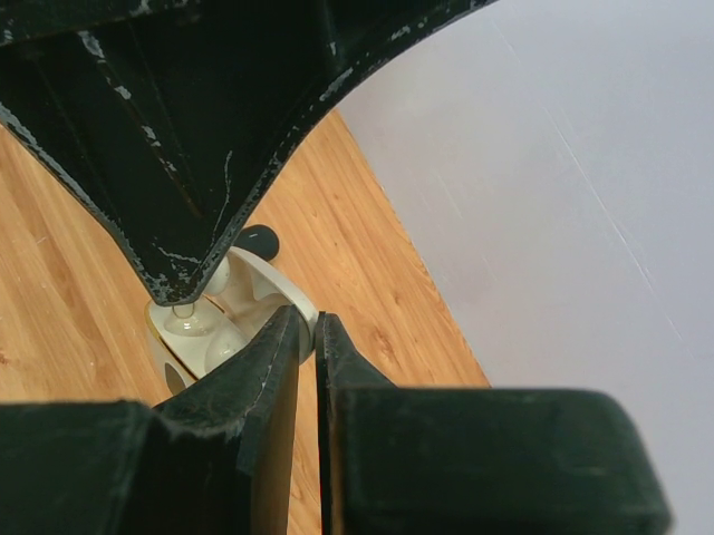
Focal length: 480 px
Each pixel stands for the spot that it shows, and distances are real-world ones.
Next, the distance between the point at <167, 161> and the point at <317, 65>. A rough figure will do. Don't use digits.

Thirty-eight millimetres

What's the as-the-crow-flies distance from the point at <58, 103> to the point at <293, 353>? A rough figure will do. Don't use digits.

Seventy-four millimetres

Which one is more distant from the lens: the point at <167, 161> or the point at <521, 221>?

The point at <521, 221>

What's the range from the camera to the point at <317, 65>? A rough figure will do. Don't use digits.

Eighty-eight millimetres

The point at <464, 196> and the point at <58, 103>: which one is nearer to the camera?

The point at <58, 103>

